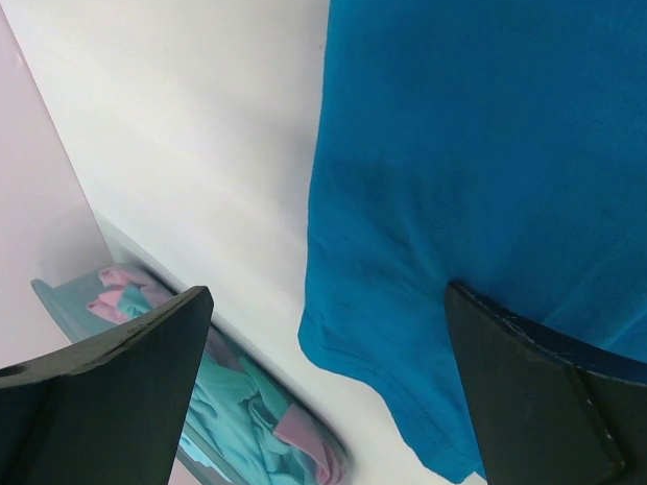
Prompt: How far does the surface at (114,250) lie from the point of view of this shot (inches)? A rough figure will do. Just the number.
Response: 17

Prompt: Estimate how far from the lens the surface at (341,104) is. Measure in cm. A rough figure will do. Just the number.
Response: 13

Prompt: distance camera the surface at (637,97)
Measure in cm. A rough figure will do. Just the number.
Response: 8

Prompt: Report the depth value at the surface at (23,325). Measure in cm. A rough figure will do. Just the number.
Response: 42

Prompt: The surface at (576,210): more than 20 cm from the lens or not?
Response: no

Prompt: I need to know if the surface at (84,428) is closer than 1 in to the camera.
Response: no

